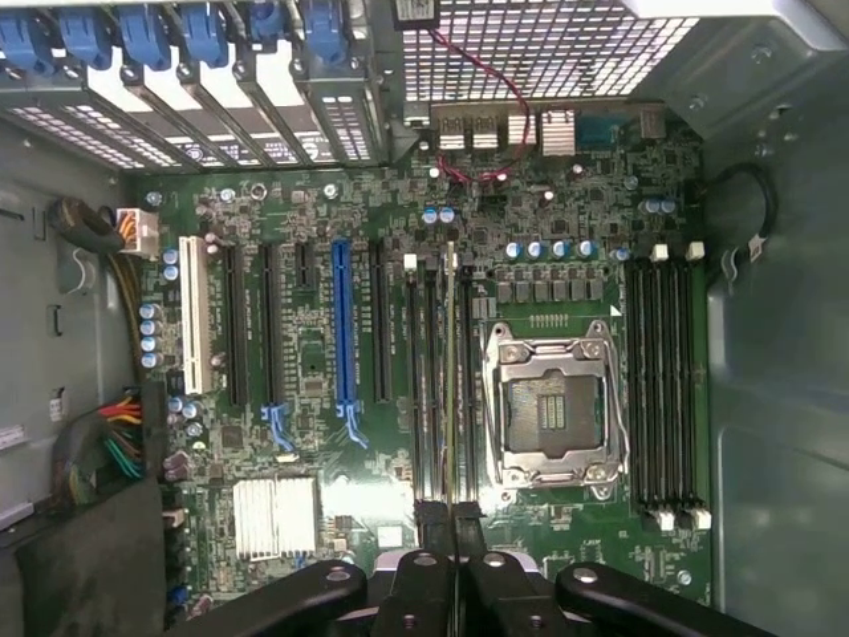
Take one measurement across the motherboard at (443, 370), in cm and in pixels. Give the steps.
Real span ≈ 30.9 cm
Edges: (164, 379), (705, 362)
Span in the image = √((705 − 164)² + (379 − 362)²) = 541 px
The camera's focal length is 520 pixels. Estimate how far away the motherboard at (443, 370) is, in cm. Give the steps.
Distance from the camera = focal length × real span ÷ span in the image = 520 × 30.9 ÷ 541 = 29.7 cm
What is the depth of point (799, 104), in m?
0.20
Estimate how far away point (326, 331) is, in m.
0.30
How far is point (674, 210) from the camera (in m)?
0.30
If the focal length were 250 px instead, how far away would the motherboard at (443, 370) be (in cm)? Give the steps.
Distance from the camera = focal length × real span ÷ span in the image = 250 × 30.9 ÷ 541 = 14.3 cm
